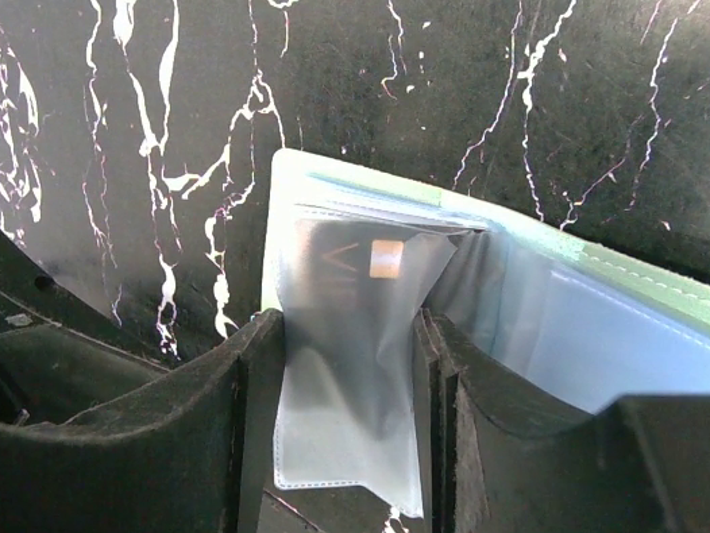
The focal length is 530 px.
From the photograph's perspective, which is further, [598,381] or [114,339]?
[114,339]

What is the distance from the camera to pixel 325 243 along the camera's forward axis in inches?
5.70

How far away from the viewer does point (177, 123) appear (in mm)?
203

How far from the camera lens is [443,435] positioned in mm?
93

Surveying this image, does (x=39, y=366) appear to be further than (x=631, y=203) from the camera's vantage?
Yes

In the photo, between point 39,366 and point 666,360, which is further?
point 39,366

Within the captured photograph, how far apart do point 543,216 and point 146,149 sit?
0.161 metres

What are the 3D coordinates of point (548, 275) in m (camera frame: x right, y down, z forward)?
(0.050, 0.002, 0.135)

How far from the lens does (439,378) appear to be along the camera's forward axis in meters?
0.099

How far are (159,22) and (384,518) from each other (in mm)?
203

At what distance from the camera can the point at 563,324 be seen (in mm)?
136

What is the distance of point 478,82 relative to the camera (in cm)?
13.4

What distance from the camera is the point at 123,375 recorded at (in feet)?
0.550

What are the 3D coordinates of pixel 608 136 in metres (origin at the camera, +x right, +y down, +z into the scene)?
(0.059, -0.030, 0.121)

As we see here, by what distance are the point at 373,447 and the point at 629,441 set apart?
5.27 inches

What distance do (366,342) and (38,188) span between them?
21.8cm

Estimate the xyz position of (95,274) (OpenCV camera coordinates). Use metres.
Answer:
(-0.130, 0.004, 0.271)

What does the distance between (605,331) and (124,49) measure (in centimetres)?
19.8

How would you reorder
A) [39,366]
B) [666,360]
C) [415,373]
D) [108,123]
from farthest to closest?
[108,123], [39,366], [415,373], [666,360]

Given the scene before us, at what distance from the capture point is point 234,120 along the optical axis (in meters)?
0.186

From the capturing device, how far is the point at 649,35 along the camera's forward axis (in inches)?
4.34

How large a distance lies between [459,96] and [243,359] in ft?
0.285

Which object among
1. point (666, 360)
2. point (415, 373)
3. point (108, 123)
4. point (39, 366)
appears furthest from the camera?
point (108, 123)
